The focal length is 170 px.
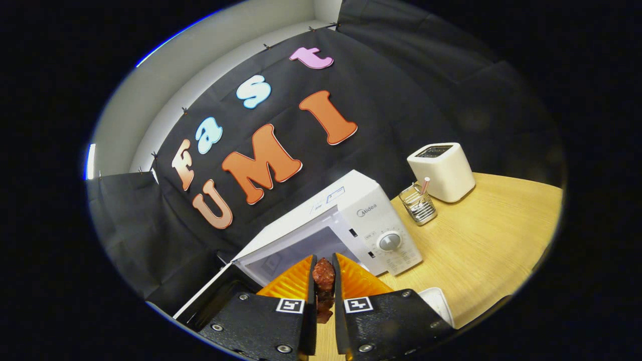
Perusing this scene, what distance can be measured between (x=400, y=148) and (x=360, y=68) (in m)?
0.498

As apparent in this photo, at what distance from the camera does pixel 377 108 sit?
0.614 m

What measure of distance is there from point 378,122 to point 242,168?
67.5 centimetres

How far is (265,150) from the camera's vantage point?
67.7 centimetres

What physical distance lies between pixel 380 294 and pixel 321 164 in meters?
0.641

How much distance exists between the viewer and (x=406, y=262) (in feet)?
0.872

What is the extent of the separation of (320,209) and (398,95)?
2.316 ft

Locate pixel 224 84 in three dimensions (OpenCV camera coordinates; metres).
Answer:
(-0.575, -0.666, 0.631)

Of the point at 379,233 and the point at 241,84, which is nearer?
the point at 379,233

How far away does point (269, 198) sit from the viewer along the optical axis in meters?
0.719

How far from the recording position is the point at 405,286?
244mm

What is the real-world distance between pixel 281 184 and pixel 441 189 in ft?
2.044

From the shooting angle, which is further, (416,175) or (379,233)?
(416,175)

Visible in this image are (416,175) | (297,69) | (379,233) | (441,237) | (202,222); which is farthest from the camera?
(202,222)

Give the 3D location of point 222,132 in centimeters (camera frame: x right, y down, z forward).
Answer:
(-51.6, -30.5, 67.4)

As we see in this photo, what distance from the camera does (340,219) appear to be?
0.935ft

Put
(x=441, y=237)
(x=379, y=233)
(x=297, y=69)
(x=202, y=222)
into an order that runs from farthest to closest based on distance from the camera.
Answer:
(x=202, y=222), (x=297, y=69), (x=441, y=237), (x=379, y=233)

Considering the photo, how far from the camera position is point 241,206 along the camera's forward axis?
73.3cm

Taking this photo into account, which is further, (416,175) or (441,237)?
(416,175)

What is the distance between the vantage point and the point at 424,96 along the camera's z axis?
563mm

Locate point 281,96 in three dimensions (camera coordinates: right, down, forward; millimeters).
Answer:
(-193, -467, 627)

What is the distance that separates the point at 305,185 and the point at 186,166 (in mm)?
782

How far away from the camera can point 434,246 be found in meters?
0.289
